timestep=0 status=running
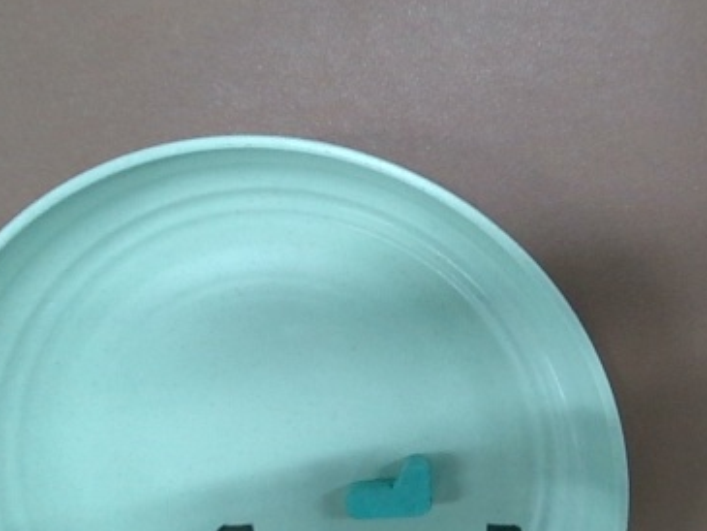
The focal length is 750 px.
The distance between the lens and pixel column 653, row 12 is twenty centimetres.
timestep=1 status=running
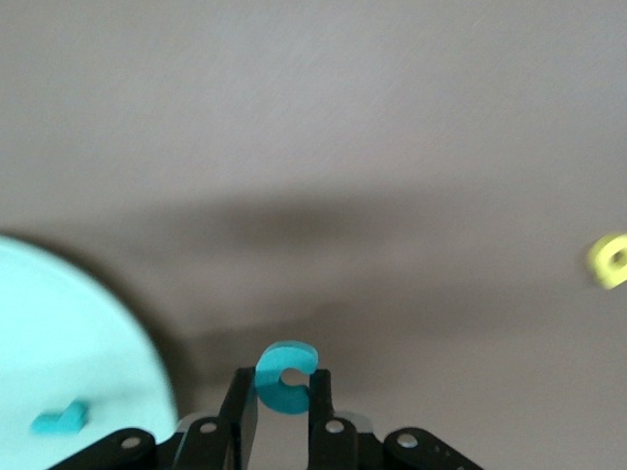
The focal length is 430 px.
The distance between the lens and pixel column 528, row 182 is twenty-three centimetres.
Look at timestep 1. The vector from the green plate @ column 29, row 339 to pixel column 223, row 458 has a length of seventeen centimetres.
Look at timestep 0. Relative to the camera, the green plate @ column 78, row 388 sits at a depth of twenty-three centimetres.
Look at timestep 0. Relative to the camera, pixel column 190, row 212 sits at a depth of twenty-one centimetres.
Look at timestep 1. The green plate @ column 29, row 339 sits twenty-two centimetres from the camera.
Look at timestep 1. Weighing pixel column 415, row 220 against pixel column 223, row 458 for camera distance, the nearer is pixel column 223, row 458.
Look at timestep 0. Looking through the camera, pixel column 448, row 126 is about twenty-one centimetres away.
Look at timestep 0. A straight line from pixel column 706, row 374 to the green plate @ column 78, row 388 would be nineteen centimetres long.
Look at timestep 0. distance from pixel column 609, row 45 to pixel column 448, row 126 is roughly five centimetres
